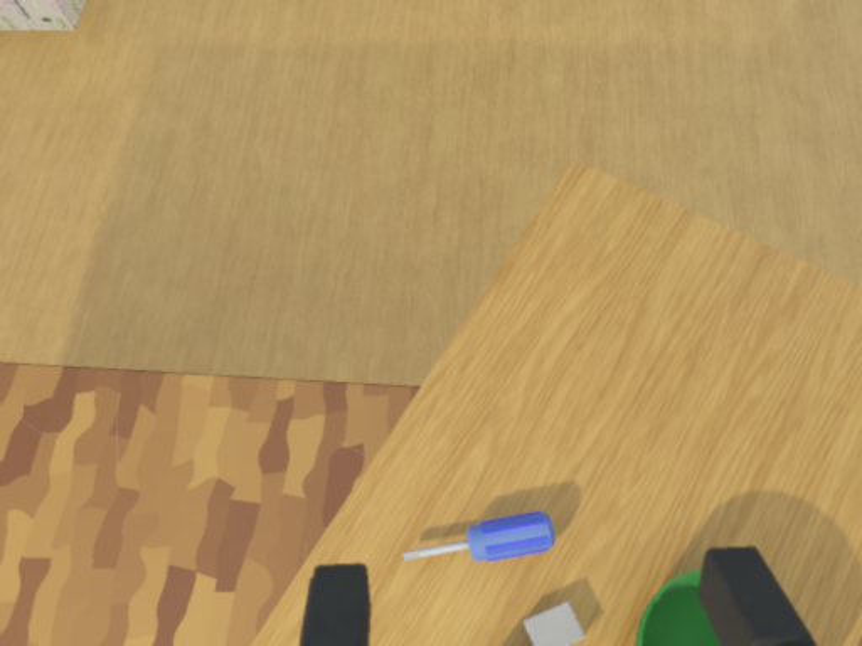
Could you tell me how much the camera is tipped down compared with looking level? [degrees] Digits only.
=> 66
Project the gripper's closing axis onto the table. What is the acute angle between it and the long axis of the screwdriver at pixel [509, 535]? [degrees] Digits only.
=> 7
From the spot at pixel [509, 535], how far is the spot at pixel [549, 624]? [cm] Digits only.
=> 5.7
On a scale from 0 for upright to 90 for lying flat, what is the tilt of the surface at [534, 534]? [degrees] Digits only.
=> 81
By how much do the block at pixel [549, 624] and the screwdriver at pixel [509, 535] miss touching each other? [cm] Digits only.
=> 3.1
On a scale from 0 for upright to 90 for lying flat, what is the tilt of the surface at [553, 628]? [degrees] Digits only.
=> 90
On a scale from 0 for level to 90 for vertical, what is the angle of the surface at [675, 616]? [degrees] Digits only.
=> 0
